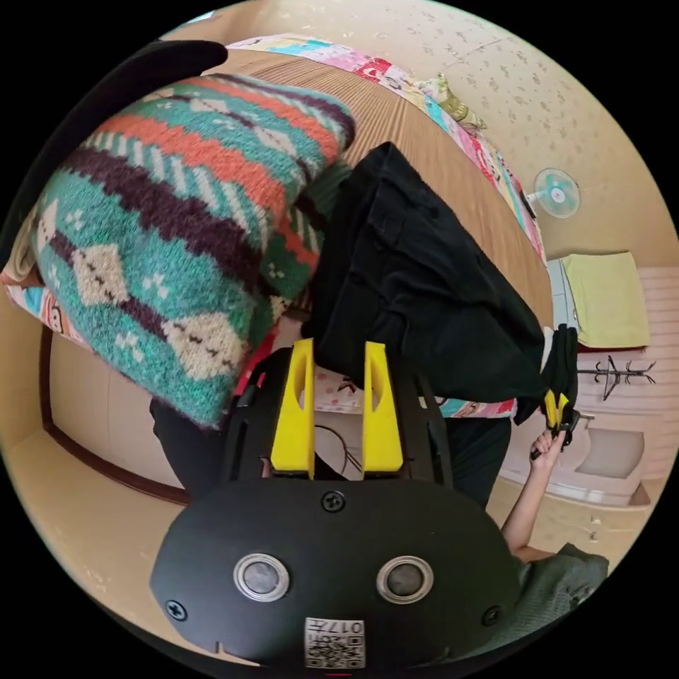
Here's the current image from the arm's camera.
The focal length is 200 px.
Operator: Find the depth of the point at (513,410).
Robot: ~46.9 cm.
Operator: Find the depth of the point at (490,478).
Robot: ~42.2 cm.
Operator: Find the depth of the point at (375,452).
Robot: ~6.6 cm.
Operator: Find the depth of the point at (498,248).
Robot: ~45.7 cm.
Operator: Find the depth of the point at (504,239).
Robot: ~49.9 cm.
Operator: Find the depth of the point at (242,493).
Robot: ~4.5 cm.
